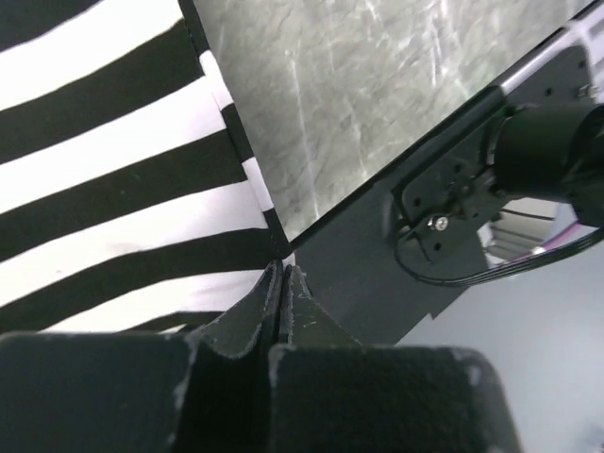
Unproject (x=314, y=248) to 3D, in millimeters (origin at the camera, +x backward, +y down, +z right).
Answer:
(-234, 12, 9)

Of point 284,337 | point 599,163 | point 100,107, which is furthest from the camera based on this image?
point 599,163

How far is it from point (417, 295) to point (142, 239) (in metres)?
0.196

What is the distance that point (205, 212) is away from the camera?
194mm

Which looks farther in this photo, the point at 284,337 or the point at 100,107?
the point at 100,107

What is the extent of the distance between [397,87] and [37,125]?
0.197 metres

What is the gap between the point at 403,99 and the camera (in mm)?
237

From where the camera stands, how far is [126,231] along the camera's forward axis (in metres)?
0.184

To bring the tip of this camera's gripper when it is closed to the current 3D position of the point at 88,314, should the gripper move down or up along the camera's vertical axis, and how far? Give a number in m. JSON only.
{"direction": "down", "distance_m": 0.026}

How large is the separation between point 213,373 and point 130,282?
0.167 m

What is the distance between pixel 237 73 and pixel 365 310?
0.174 metres

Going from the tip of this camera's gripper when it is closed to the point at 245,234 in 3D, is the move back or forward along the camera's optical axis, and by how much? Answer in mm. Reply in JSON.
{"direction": "forward", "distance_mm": 55}

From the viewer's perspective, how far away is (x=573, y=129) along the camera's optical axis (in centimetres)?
21.2

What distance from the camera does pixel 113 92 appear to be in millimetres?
167

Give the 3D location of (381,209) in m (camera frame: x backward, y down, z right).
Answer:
(-0.248, -0.013, 0.054)

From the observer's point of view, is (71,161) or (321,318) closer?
(321,318)

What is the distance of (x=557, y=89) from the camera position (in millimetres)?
281

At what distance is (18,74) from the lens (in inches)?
6.05

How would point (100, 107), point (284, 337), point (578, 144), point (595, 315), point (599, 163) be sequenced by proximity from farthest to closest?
point (595, 315) > point (578, 144) > point (599, 163) > point (100, 107) > point (284, 337)

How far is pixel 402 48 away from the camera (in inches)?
9.00

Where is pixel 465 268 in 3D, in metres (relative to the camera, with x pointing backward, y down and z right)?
(-0.292, 0.031, 0.131)

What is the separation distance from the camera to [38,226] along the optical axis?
0.170 m

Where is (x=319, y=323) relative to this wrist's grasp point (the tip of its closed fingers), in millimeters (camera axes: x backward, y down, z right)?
(63, 4, 10)

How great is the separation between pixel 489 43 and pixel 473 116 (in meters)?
0.050

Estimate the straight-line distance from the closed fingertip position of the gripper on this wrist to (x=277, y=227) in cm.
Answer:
6.4

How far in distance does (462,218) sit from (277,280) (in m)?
0.193

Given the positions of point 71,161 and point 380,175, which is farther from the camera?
point 380,175
